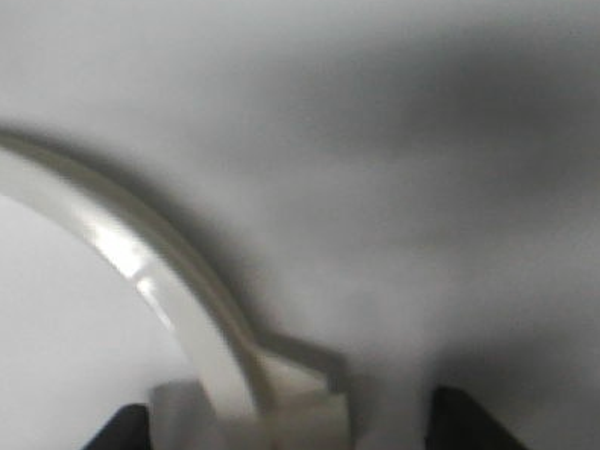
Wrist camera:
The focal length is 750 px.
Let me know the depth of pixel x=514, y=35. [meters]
0.12 m

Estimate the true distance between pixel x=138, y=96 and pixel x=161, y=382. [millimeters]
48 mm

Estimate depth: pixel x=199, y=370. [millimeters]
109 mm

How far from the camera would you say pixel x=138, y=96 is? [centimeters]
12 cm

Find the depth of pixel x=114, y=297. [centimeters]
12 cm

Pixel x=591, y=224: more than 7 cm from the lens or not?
yep

